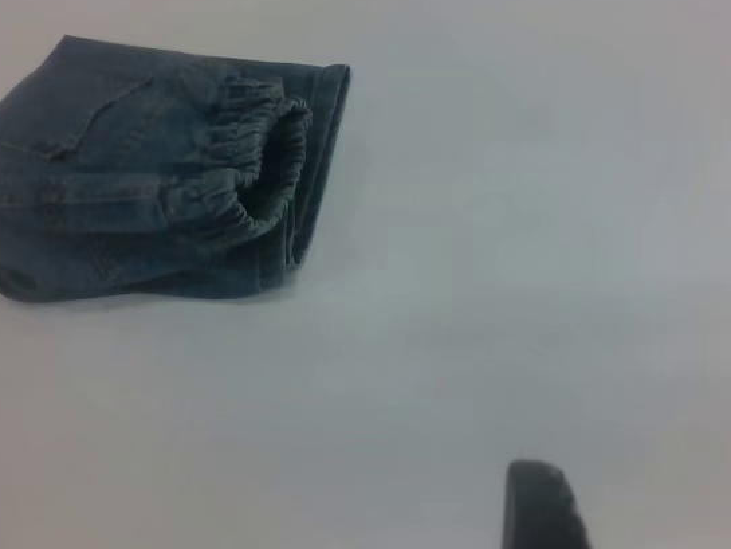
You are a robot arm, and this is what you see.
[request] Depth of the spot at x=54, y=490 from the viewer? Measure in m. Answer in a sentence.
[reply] The camera sees the spot at x=54, y=490 at a depth of 0.458 m.
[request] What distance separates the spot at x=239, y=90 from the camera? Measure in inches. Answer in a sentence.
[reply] The camera is separated from the spot at x=239, y=90 by 21.9 in.
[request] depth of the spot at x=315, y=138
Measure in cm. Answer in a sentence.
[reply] From where the picture was taken, the spot at x=315, y=138 is about 57.2 cm away.
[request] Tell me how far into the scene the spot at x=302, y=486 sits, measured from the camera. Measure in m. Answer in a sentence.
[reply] The camera is separated from the spot at x=302, y=486 by 0.438 m.
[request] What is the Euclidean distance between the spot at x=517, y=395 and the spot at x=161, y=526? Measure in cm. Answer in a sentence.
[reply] The distance of the spot at x=517, y=395 from the spot at x=161, y=526 is about 20.4 cm.
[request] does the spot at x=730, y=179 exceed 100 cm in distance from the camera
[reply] no
